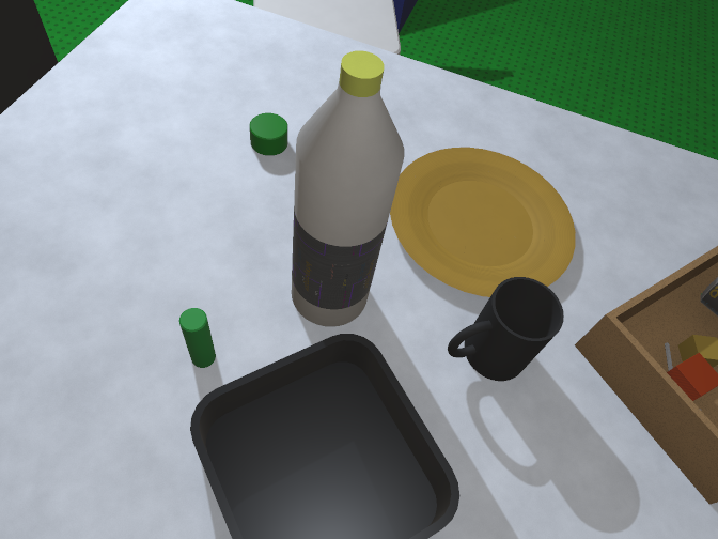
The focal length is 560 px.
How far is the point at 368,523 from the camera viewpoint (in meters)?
0.51

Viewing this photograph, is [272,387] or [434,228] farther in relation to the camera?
[434,228]

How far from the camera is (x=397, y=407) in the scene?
0.54 metres

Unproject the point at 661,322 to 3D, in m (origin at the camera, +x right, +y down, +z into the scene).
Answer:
(0.365, 0.064, 0.674)

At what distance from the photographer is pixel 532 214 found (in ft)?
2.43

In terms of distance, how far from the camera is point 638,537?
1.765ft

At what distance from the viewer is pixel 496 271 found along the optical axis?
681 millimetres

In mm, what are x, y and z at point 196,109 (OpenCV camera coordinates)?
(-227, -223, 780)

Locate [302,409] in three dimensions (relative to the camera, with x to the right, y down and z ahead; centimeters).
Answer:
(-5.6, 14.1, 56.4)

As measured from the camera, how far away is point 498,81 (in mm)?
2369

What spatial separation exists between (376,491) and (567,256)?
0.37m

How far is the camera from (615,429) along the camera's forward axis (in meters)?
0.59

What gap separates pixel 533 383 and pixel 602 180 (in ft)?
1.15

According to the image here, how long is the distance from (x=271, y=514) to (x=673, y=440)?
1.339ft

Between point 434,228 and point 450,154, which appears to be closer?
point 434,228

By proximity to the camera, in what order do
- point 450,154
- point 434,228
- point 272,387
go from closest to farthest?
point 272,387 → point 434,228 → point 450,154

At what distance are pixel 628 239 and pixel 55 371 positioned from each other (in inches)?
27.68

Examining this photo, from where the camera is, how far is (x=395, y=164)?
0.44 meters

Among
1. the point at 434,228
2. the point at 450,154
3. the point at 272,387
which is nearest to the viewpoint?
the point at 272,387

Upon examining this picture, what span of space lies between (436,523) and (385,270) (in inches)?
11.60

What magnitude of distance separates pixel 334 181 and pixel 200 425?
25.0 cm

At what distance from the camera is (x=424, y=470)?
1.770 feet
